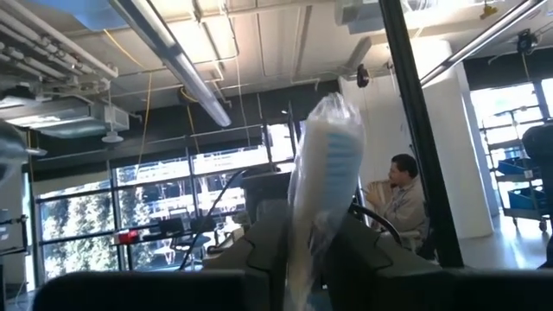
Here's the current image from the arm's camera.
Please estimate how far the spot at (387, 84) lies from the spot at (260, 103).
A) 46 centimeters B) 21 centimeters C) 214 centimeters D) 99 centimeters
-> C) 214 centimeters
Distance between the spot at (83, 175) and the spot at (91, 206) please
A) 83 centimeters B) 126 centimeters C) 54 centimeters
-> C) 54 centimeters
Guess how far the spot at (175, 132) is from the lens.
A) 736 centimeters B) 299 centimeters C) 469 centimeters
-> C) 469 centimeters
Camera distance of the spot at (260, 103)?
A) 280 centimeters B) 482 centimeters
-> B) 482 centimeters
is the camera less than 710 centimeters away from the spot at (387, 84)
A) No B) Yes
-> B) Yes
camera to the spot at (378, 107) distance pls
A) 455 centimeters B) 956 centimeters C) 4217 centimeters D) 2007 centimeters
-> A) 455 centimeters
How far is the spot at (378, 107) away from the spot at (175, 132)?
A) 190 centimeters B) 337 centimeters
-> B) 337 centimeters
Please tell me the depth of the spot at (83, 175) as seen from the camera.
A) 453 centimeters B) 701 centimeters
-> A) 453 centimeters
